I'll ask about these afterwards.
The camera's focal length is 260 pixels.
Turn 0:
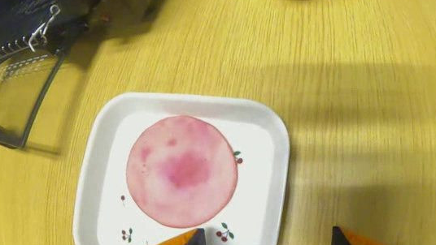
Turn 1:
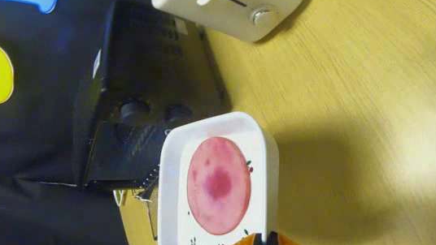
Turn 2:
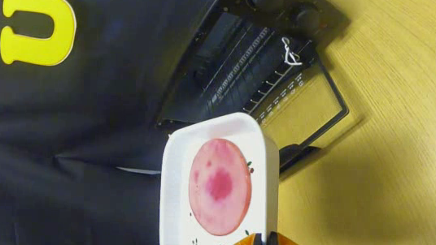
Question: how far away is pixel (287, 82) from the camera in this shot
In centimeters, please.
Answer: 38.1 cm

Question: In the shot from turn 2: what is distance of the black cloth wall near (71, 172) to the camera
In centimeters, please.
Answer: 82.2 cm

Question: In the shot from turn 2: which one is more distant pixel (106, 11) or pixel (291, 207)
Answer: pixel (106, 11)

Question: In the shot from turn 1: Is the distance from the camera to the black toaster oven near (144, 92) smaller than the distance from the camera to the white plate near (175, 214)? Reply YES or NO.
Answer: NO

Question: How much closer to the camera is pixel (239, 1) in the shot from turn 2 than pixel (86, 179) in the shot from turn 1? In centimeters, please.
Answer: 17.6 cm

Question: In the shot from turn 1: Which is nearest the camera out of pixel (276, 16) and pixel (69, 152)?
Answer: pixel (276, 16)

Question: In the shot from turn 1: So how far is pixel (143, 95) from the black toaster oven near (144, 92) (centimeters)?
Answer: 0.5 cm

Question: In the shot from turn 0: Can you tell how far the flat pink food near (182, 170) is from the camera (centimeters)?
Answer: 16.7 cm

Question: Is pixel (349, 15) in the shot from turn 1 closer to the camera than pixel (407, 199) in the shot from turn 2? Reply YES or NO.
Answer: NO

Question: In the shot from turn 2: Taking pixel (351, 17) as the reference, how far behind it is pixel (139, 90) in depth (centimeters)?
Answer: 49.7 cm

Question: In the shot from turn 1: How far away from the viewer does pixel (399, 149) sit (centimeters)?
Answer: 18.1 cm

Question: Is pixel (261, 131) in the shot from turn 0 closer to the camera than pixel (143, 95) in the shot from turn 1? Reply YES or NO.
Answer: YES

